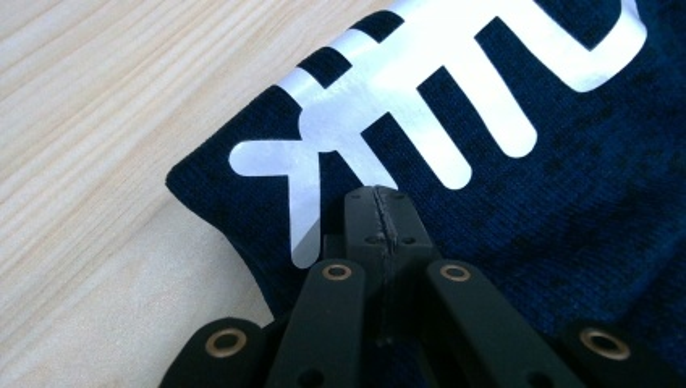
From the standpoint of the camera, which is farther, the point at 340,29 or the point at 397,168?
the point at 340,29

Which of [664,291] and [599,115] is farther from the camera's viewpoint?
[599,115]

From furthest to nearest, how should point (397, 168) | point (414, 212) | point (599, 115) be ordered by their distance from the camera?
1. point (599, 115)
2. point (397, 168)
3. point (414, 212)

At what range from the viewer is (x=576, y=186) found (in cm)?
12.7

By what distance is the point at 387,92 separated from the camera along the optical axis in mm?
116

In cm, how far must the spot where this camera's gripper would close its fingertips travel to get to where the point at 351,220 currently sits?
2.6

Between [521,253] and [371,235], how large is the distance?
0.205ft

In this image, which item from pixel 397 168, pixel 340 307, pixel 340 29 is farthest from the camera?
pixel 340 29

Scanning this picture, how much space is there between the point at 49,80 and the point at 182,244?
9.1 cm

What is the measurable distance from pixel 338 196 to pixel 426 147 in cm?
3.6

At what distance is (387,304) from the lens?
0.081 m

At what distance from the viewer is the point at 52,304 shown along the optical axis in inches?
4.53

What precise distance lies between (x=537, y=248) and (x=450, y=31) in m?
0.080

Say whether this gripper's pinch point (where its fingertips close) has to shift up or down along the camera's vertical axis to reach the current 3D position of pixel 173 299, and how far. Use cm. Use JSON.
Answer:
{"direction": "down", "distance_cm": 2.8}

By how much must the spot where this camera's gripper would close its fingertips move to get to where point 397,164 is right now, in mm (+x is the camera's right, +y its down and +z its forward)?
(8, -17, 2)

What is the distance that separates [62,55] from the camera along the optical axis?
0.146m

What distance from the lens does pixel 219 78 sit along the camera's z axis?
0.485 feet

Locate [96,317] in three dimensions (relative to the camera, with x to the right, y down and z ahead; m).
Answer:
(-0.081, 0.041, 0.115)

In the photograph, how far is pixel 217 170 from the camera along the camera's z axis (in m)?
0.093

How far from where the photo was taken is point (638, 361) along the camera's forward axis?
2.09 inches

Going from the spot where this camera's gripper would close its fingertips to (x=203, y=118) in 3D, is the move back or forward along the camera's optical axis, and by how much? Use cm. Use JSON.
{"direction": "forward", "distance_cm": 2.7}

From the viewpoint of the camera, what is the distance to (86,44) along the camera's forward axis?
0.148 m

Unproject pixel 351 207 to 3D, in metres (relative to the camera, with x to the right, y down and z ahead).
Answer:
(0.002, 0.004, 0.094)

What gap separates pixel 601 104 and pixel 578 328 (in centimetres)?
11.6

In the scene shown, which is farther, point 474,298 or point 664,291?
point 664,291

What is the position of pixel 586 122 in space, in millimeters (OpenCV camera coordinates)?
(94, -28, 135)

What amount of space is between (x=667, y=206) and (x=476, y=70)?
8.5 cm
